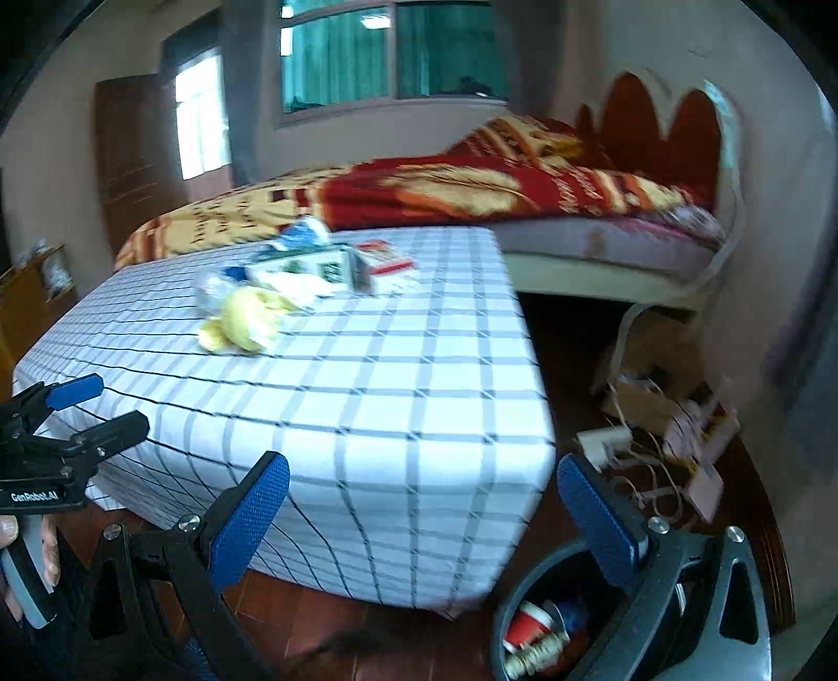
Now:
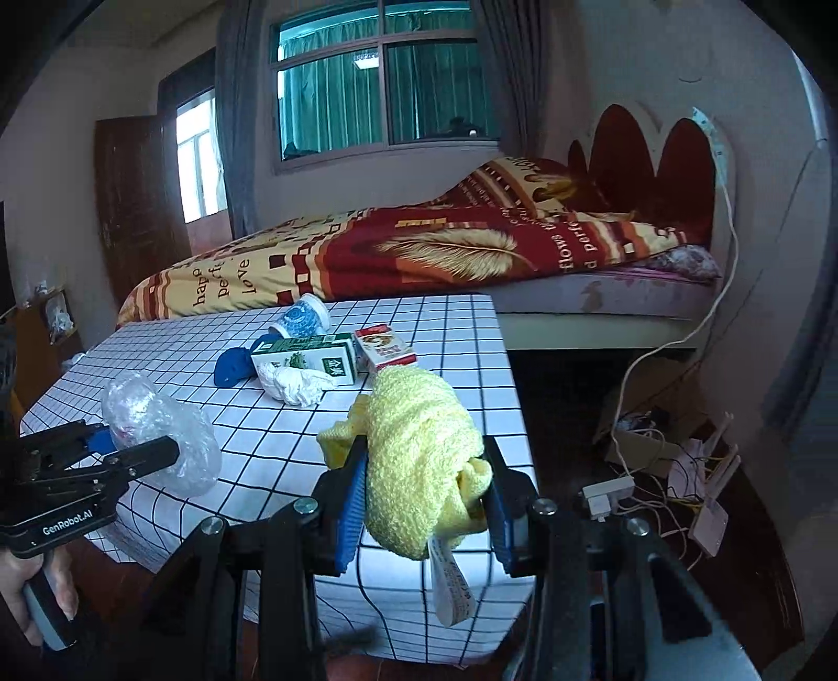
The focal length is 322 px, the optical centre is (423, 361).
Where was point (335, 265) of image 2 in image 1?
[336, 197]
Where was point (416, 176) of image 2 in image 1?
[421, 131]
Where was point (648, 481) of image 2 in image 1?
[645, 436]
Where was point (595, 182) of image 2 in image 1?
[602, 145]
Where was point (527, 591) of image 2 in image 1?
[529, 501]
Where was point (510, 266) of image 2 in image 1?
[512, 203]
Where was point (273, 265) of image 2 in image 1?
[273, 199]
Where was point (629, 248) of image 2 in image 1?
[632, 199]
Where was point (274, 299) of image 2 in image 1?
[273, 232]
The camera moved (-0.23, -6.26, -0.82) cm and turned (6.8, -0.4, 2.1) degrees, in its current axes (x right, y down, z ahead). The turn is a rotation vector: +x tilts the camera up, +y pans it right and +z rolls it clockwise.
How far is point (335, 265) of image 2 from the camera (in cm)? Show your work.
Match in image 1: (336, 197)
Lens distortion: too large to triangulate
Depth ≈ 67.0 cm
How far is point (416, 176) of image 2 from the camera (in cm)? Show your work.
Match in image 1: (421, 131)
Lens distortion: too large to triangulate
Depth ≈ 183.8 cm
